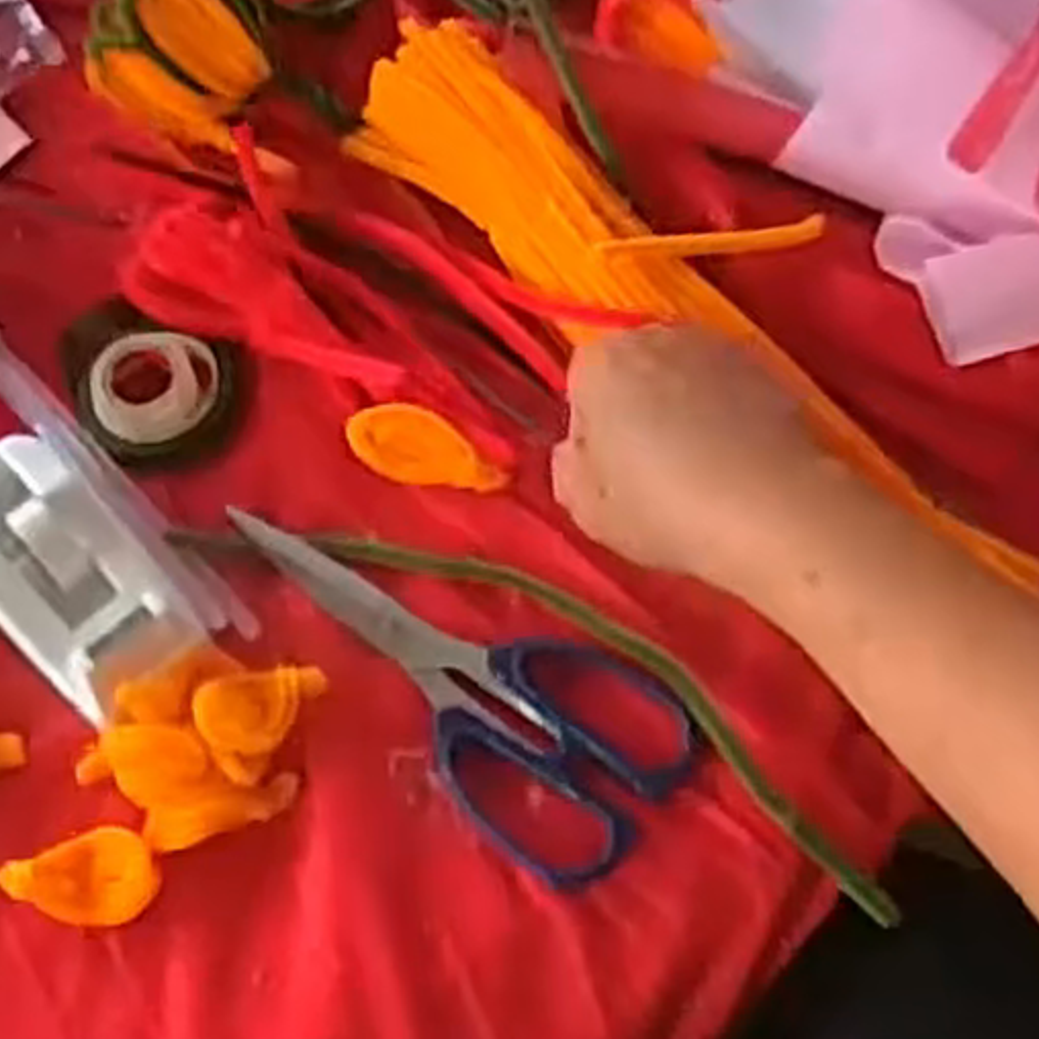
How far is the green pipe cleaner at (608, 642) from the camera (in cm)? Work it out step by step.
Edge pixels: (175, 526), (895, 914)
Physical span: about 27.1 cm
Span in pixels = sqrt((895 - 175)^2 + (914 - 526)^2) = 818 px
Focal length: about 1530 px
Distance from the camera = focal length * physical span / span in pixels = 1530 * 27.1 / 818 = 50.7 cm
